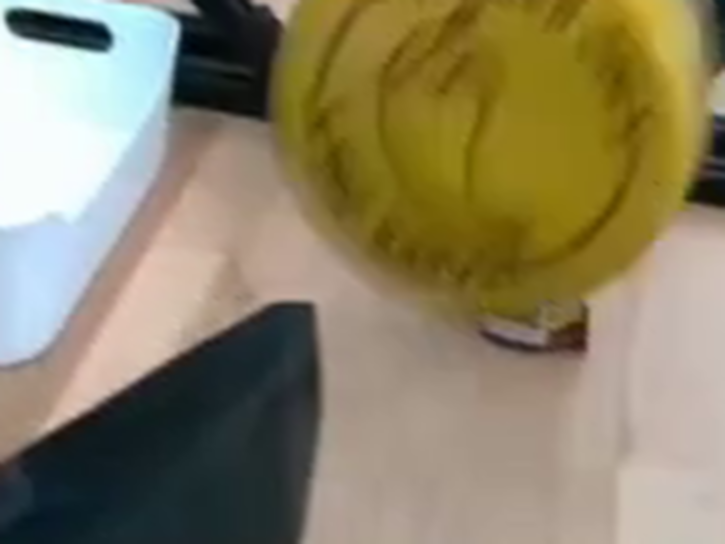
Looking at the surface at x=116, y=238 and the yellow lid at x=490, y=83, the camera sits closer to the yellow lid at x=490, y=83.
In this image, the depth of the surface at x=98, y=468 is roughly 7.6 cm.
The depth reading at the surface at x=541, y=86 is 13.0 cm.
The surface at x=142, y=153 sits 61.0 cm from the camera.
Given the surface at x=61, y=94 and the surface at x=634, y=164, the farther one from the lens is the surface at x=61, y=94.
